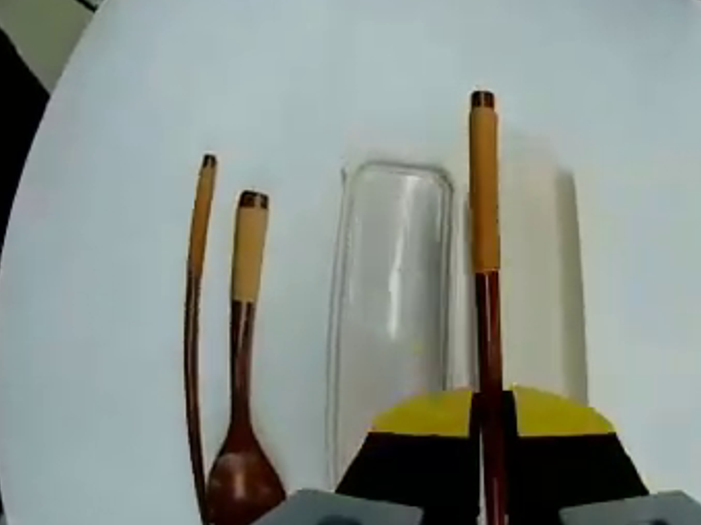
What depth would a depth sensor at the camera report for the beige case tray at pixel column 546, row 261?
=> approximately 20.4 centimetres
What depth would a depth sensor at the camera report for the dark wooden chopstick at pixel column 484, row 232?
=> approximately 12.0 centimetres
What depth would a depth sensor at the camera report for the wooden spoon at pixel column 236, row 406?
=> approximately 19.9 centimetres
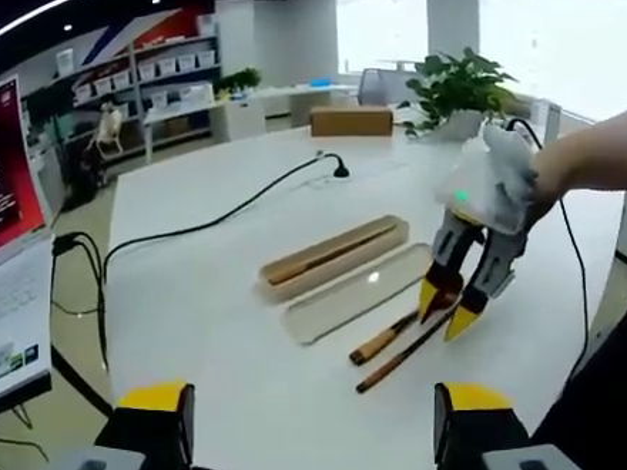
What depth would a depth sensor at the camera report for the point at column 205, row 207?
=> approximately 59.9 centimetres
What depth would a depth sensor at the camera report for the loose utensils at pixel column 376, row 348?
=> approximately 27.5 centimetres
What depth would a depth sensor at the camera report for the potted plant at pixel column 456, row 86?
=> approximately 89.7 centimetres
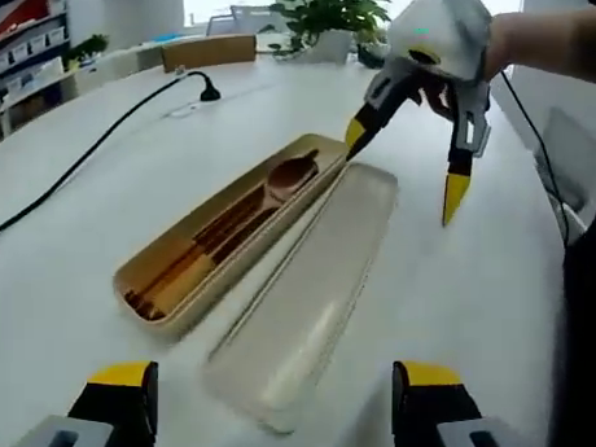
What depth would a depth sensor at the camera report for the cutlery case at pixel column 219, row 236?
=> approximately 17.9 centimetres
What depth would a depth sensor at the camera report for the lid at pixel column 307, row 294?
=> approximately 16.1 centimetres
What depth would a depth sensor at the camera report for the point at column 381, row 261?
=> approximately 18.5 centimetres
